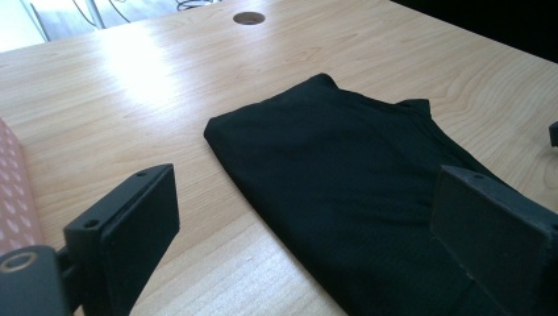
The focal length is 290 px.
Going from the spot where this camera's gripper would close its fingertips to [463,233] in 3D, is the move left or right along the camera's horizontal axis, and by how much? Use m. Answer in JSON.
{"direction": "right", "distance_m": 0.043}

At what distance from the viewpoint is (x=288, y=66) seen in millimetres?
347

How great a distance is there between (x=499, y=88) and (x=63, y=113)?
18.48 inches

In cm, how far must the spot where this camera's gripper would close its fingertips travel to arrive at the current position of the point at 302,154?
11.2

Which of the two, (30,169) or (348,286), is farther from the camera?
(30,169)

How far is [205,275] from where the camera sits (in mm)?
177

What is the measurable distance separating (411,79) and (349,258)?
254mm

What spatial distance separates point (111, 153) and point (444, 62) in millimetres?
395

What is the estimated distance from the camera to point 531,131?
27.8 centimetres

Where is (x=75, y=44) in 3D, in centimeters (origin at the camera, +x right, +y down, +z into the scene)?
(-26.9, -15.1, 37.5)

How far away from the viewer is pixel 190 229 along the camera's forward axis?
198 mm

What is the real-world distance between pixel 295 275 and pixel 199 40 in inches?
13.29

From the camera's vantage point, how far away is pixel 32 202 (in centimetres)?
20.2

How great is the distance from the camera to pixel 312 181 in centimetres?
20.9

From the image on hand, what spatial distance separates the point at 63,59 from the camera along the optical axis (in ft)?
1.139

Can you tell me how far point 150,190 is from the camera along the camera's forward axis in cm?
7.8

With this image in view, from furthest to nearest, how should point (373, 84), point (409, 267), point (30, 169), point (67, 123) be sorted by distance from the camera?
point (373, 84)
point (67, 123)
point (30, 169)
point (409, 267)

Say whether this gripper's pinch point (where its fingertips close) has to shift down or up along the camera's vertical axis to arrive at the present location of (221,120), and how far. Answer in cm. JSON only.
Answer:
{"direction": "up", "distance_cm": 4.0}

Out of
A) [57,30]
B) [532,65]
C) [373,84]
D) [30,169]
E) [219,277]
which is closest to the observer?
[219,277]

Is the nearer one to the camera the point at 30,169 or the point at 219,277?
the point at 219,277

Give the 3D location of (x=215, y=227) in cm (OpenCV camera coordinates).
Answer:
(-4.5, 4.8, 20.0)

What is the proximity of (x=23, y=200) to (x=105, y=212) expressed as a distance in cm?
18.0

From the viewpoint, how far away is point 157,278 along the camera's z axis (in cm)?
17.5

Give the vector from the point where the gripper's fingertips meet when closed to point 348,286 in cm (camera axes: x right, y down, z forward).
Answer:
(2.9, 6.5, 4.7)

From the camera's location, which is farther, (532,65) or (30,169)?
(532,65)

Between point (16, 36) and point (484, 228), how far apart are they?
6.357 feet

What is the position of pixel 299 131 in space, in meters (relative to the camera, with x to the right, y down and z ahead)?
(0.017, -0.023, 0.239)
